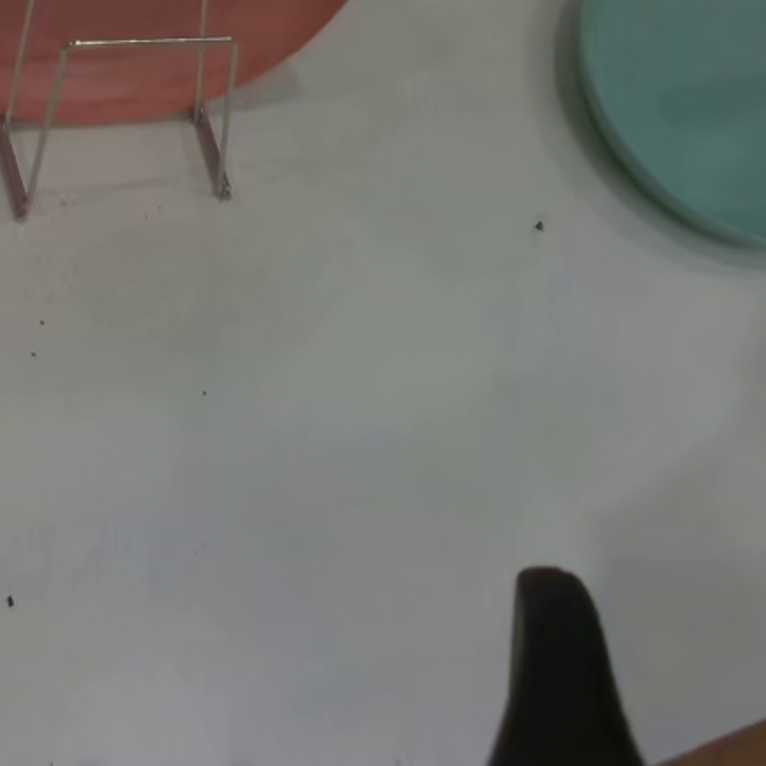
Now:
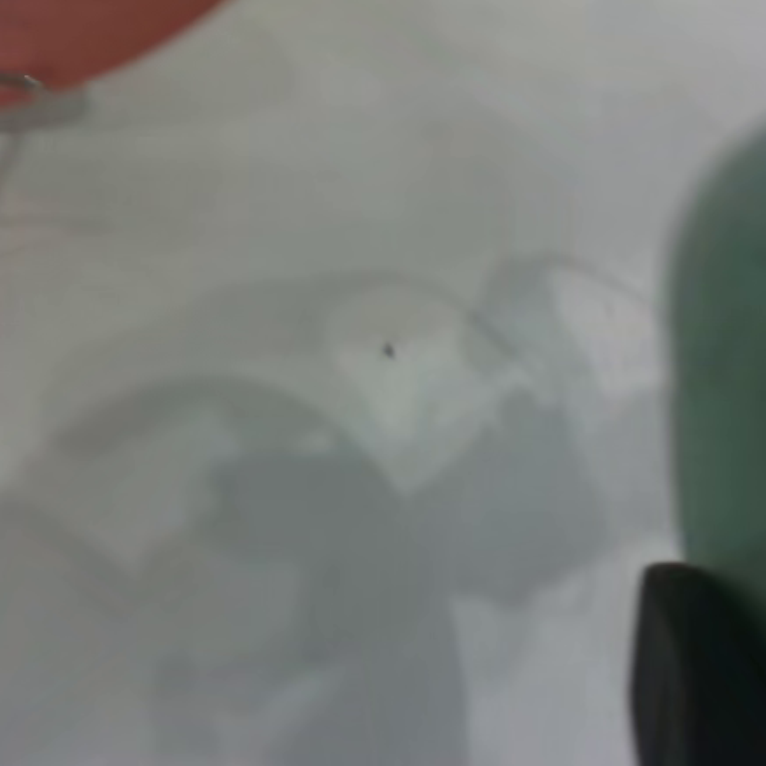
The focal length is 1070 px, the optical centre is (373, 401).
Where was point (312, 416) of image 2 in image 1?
[480, 278]
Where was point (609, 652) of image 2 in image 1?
[765, 451]
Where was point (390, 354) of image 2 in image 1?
[539, 228]
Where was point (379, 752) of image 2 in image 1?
[554, 512]
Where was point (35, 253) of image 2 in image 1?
[270, 184]
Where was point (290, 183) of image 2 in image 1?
[449, 116]
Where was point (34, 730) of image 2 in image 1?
[296, 480]
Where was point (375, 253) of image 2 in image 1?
[524, 158]
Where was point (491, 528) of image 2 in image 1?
[642, 355]
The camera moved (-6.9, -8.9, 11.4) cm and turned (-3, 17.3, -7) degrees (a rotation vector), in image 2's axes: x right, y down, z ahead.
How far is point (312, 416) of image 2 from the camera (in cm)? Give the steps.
In image 1: (480, 278)
Lens distortion: small
Without the rotation = (480, 278) rotated by (3, -17.3, 7) degrees = (172, 213)
Shift in y = 213 - 416 = -203 px
Pixels from centre = 213 - 401 = -188 px
Depth = (focal length × move down - pixels from centre × move ahead) / shift = (1070 × (-8.9) - (-188) × 11.4) / (-203) = (-9523 - (-2143.2)) / (-203) = -7379.8 / (-203) = 36.4 cm
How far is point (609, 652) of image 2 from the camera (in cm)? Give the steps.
In image 1: (765, 451)
Lens distortion: small
Without the rotation = (765, 451) rotated by (3, -17.3, 7) degrees = (421, 419)
Shift in y = 419 - 652 = -233 px
Pixels from centre = 419 - 401 = 18 px
Depth = (focal length × move down - pixels from centre × move ahead) / shift = (1070 × (-8.9) - 18 × 11.4) / (-233) = (-9523 - 205.2) / (-233) = -9728.2 / (-233) = 41.8 cm
